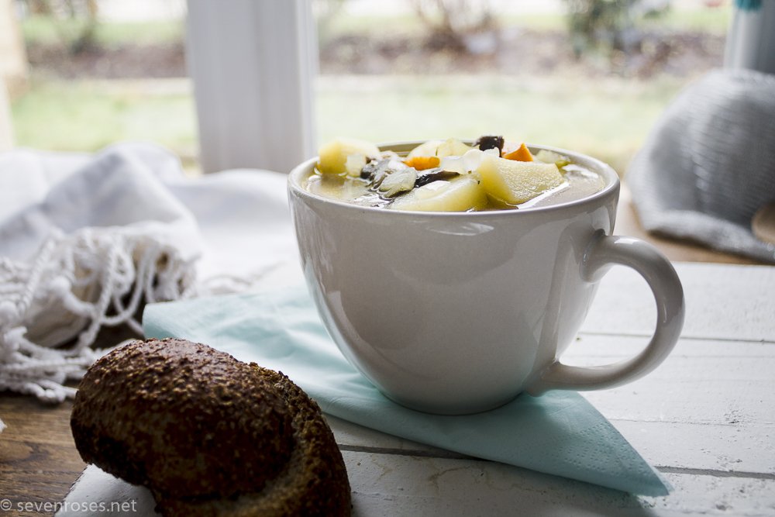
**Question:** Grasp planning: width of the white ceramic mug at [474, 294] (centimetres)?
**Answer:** 12.7cm

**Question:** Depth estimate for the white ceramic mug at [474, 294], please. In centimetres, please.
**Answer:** 37.9cm

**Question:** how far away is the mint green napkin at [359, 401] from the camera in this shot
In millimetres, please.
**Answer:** 419mm

